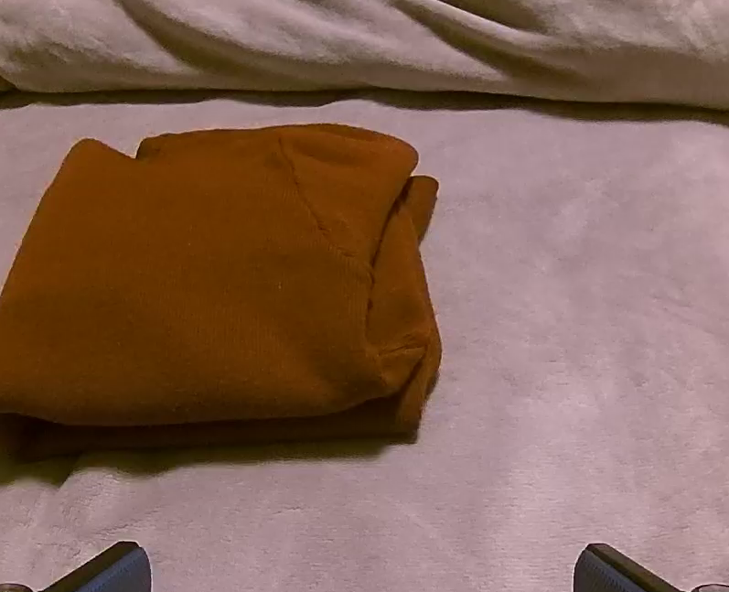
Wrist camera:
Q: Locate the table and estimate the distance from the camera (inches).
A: I can't tell, because I don't see any table.
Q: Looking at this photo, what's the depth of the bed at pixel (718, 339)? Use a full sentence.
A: From where the picture was taken, the bed at pixel (718, 339) is about 13.9 inches away.
